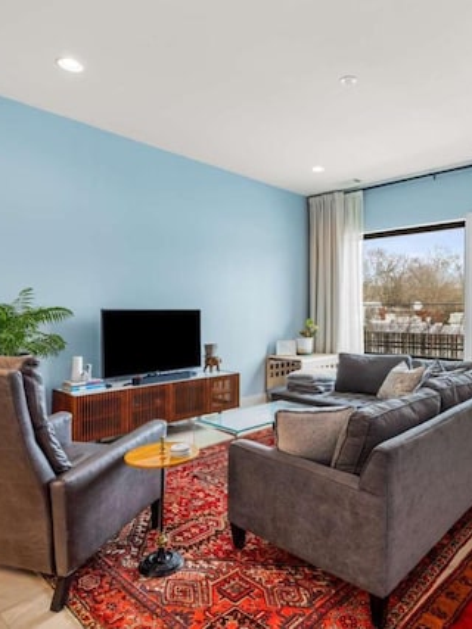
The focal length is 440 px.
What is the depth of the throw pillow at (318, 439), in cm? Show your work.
Endpoints: (273, 429), (346, 429)
Physical span ≈ 32.6 cm
Span in the image = 346 − 273 = 73 px
Depth = focal length × physical span / span in the image = 440 × 32.6 / 73 = 196.5 cm
